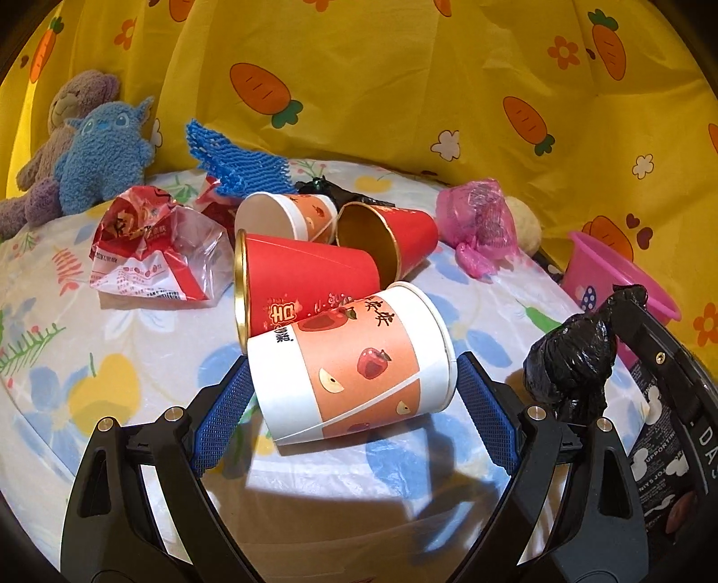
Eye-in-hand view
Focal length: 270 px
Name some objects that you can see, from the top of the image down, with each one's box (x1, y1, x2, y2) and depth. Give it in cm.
1. blue mesh net: [186, 120, 297, 197], 20.2 cm
2. black plastic bag: [295, 176, 396, 211], 25.6 cm
3. pink plastic bag: [436, 179, 518, 278], 28.3 cm
4. red clear plastic wrapper: [90, 186, 234, 305], 17.7 cm
5. red paper cup: [337, 202, 438, 289], 20.5 cm
6. red paper cup: [235, 230, 380, 353], 13.3 cm
7. blue mesh net: [456, 354, 520, 475], 6.9 cm
8. blue mesh net: [192, 359, 254, 477], 6.9 cm

